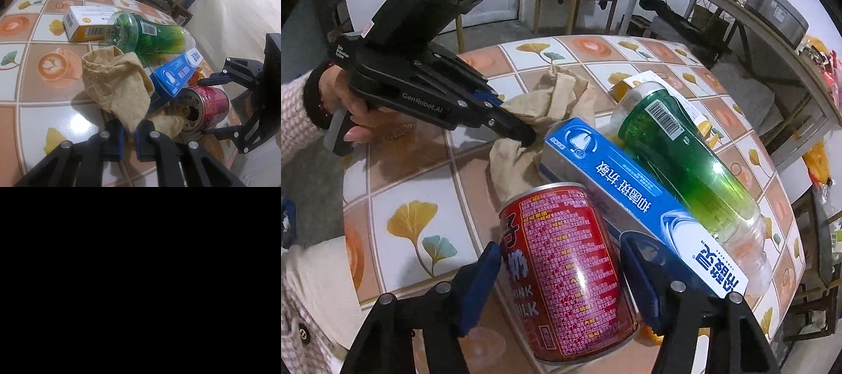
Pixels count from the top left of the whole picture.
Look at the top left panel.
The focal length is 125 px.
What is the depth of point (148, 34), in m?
0.159
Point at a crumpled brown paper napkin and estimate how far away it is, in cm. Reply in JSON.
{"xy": [118, 83], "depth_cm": 9.8}
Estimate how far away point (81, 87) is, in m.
0.139
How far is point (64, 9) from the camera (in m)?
0.217
